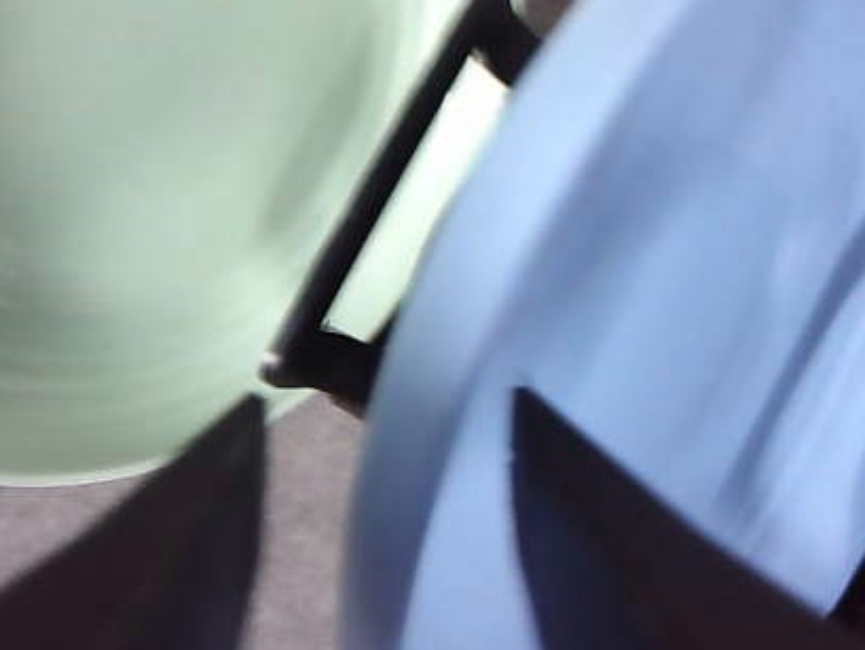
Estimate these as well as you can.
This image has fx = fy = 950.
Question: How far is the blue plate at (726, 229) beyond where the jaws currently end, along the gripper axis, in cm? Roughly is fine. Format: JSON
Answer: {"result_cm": 6}

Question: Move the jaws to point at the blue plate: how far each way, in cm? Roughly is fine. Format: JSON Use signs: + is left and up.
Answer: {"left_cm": -6, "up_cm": 0}

